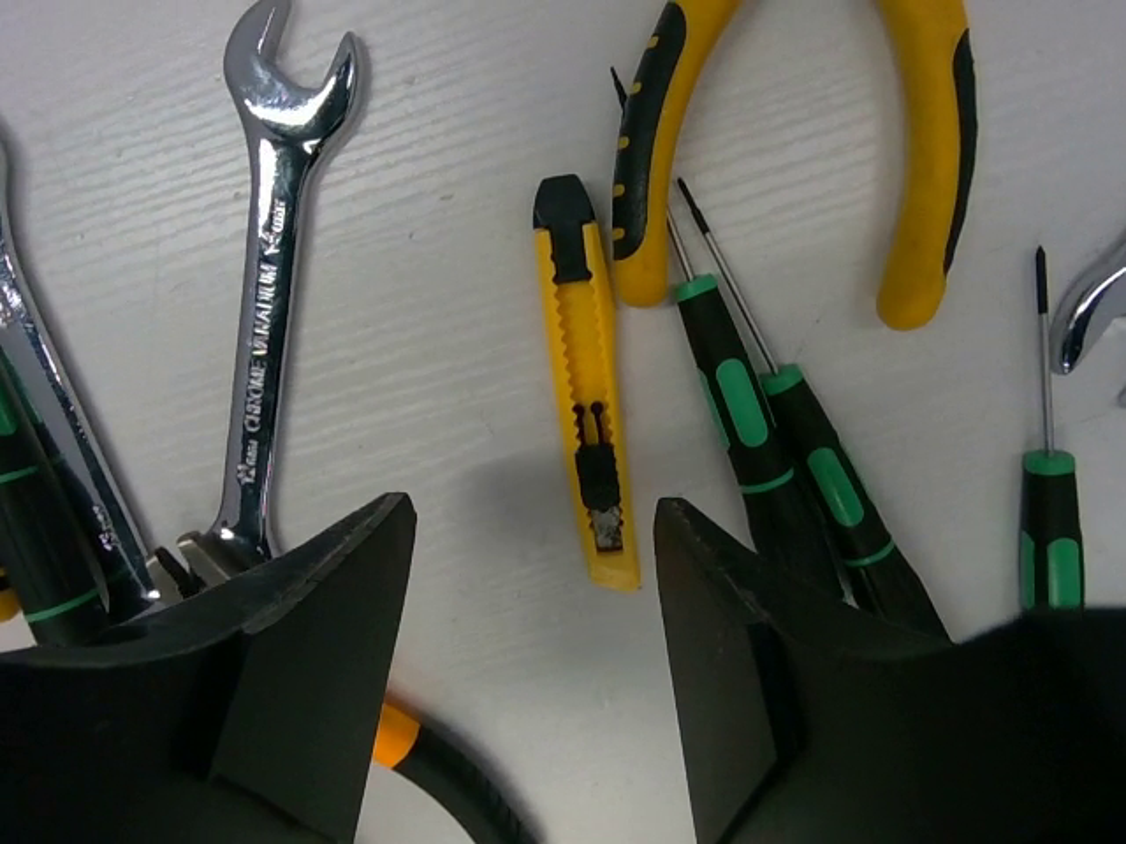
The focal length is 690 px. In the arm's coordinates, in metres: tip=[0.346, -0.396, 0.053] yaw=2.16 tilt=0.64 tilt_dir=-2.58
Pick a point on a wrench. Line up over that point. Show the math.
Wrench: pixel (294, 123)
Where the gripper would land: (532, 477)
Gap right in the picture ≈ -0.052 m
Gap up in the picture ≈ 0.083 m
Picture right, in the arm's axes = (cos(yaw), sin(yaw)) = (cos(2.16), sin(2.16)) = (-0.556, 0.831)
Picture up, in the arm's axes = (-sin(yaw), cos(yaw)) = (-0.831, -0.556)
Move = gap right × picture right + gap up × picture up = -0.052 × (-0.556, 0.831) + 0.083 × (-0.831, -0.556) = (-0.040, -0.089) m
Target = tip + move = (0.346, -0.396) + (-0.040, -0.089) = (0.306, -0.485) m
Distance to move = √((-0.040)² + (-0.089)²) = 0.098 m
Already lined up (within 0.02 m)? 0.098 ≥ 0.02, so no
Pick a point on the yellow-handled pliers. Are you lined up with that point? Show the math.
Yellow-handled pliers: pixel (928, 30)
Where the gripper would land: (532, 477)
Gap right in the picture ≈ 0.077 m
Gap up in the picture ≈ 0.096 m
Picture right, in the arm's axes = (cos(yaw), sin(yaw)) = (cos(2.16), sin(2.16)) = (-0.556, 0.831)
Picture up, in the arm's axes = (-sin(yaw), cos(yaw)) = (-0.831, -0.556)
Move = gap right × picture right + gap up × picture up = 0.077 × (-0.556, 0.831) + 0.096 × (-0.831, -0.556) = (-0.123, 0.011) m
Target = tip + move = (0.346, -0.396) + (-0.123, 0.011) = (0.223, -0.385) m
Distance to move = √((-0.123)² + 0.011²) = 0.123 m
Lined up (within 0.02 m)? 0.123 ≥ 0.02, so no
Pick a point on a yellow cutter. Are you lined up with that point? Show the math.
Yellow cutter: pixel (569, 241)
Where the gripper would land: (532, 477)
Gap right in the picture ≈ 0.009 m
Gap up in the picture ≈ 0.057 m
Picture right, in the arm's axes = (cos(yaw), sin(yaw)) = (cos(2.16), sin(2.16)) = (-0.556, 0.831)
Picture up, in the arm's axes = (-sin(yaw), cos(yaw)) = (-0.831, -0.556)
Move = gap right × picture right + gap up × picture up = 0.009 × (-0.556, 0.831) + 0.057 × (-0.831, -0.556) = (-0.052, -0.024) m
Target = tip + move = (0.346, -0.396) + (-0.052, -0.024) = (0.294, -0.420) m
Distance to move = √((-0.052)² + (-0.024)²) = 0.057 m
Lined up (within 0.02 m)? 0.057 ≥ 0.02, so no
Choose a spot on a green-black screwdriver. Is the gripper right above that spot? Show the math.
Green-black screwdriver: pixel (1049, 509)
Where the gripper would land: (532, 477)
Gap right in the picture ≈ 0.123 m
Gap up in the picture ≈ -0.004 m
Picture right, in the arm's axes = (cos(yaw), sin(yaw)) = (cos(2.16), sin(2.16)) = (-0.556, 0.831)
Picture up, in the arm's axes = (-sin(yaw), cos(yaw)) = (-0.831, -0.556)
Move = gap right × picture right + gap up × picture up = 0.123 × (-0.556, 0.831) + (-0.004) × (-0.831, -0.556) = (-0.065, 0.104) m
Target = tip + move = (0.346, -0.396) + (-0.065, 0.104) = (0.281, -0.292) m
Distance to move = √((-0.065)² + 0.104²) = 0.123 m
Lined up (within 0.02 m)? 0.123 ≥ 0.02, so no
